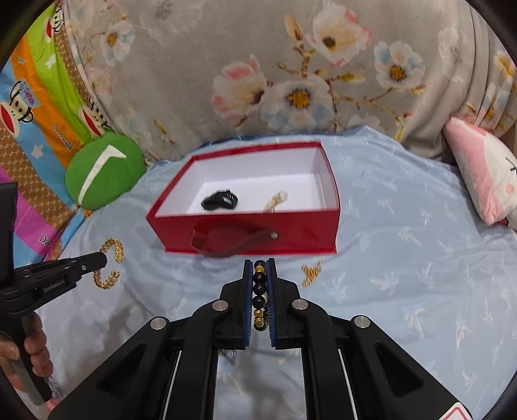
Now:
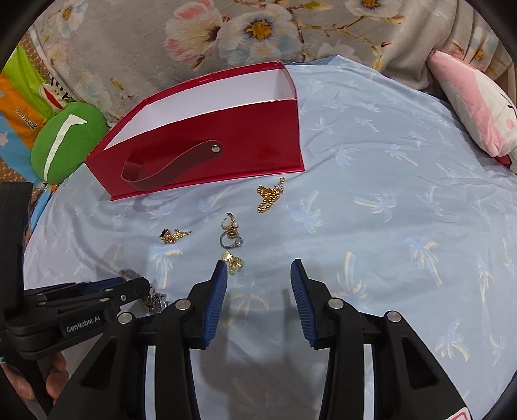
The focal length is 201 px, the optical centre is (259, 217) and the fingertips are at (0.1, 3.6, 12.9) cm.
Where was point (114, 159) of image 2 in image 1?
[182, 226]
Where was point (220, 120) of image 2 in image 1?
[282, 217]
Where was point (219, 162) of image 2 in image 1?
[273, 242]
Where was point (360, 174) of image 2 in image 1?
[376, 257]
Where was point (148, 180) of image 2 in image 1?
[215, 253]
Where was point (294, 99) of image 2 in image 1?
[338, 207]
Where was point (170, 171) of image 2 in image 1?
[236, 249]
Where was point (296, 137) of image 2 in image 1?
[334, 230]
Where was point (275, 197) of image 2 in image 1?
[315, 275]
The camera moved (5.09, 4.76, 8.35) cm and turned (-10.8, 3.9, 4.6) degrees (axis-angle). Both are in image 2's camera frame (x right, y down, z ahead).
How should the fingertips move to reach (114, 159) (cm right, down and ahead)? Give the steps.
Match in image 1: (182, 226)
Lens distortion: too large to triangulate
Depth ~ 22.1 cm
Right of the camera ~ -20.6 cm
Down from the camera ~ -8.2 cm
From the fingertips = (right, down, depth) - fingertips = (-20.6, -8.2, 22.1) - (0.1, 3.6, 12.9) = (-20.7, -11.8, 9.2) cm
Between the fingers? no
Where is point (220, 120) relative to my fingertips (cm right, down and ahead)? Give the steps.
Match in image 1: (282, 217)
Lens distortion: too large to triangulate
Depth ~ 18.9 cm
Right of the camera ~ -4.1 cm
Down from the camera ~ -10.0 cm
From the fingertips = (right, down, depth) - fingertips = (-4.1, -10.0, 18.9) - (0.1, 3.6, 12.9) = (-4.2, -13.6, 6.0) cm
Between the fingers? no
